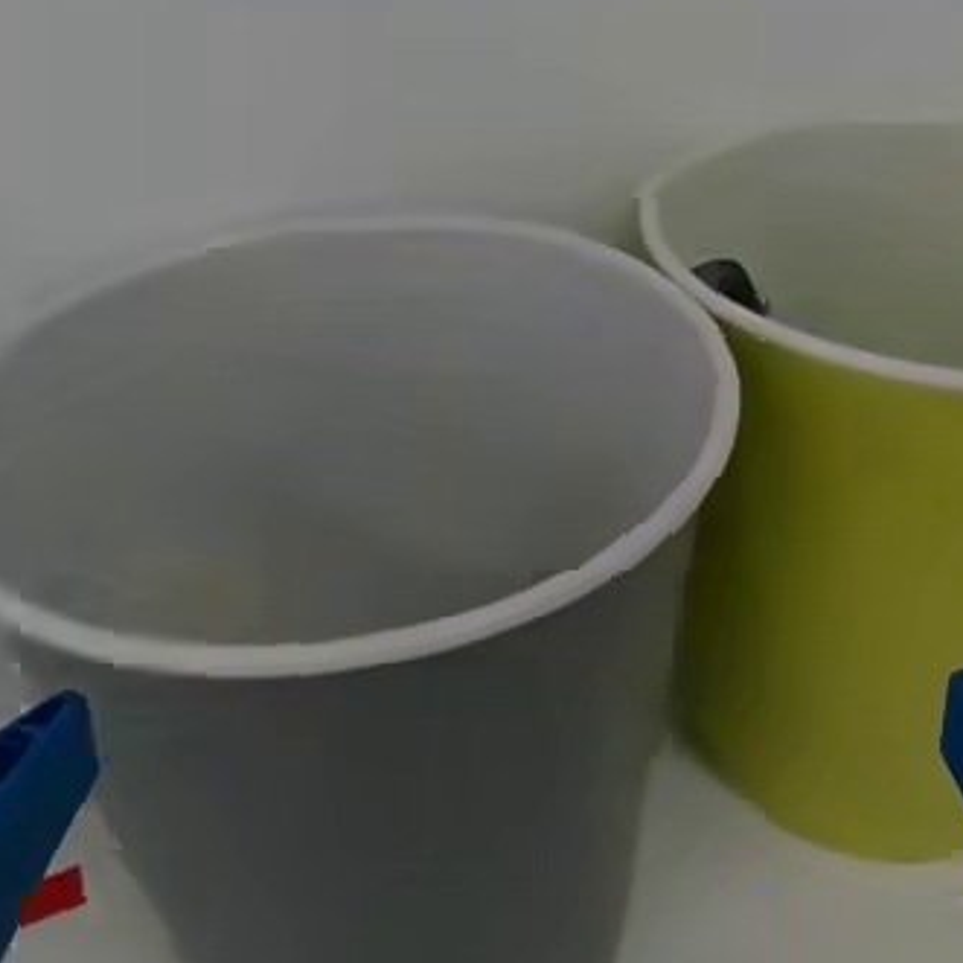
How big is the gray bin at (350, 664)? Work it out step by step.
True size ≈ 25.5 cm
Edge pixels: (206, 251), (619, 922)
Apparent size = √((619 - 206)² + (922 - 251)²) = 788 px
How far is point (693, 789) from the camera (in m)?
0.460
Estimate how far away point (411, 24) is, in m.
0.387
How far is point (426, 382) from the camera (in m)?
0.407
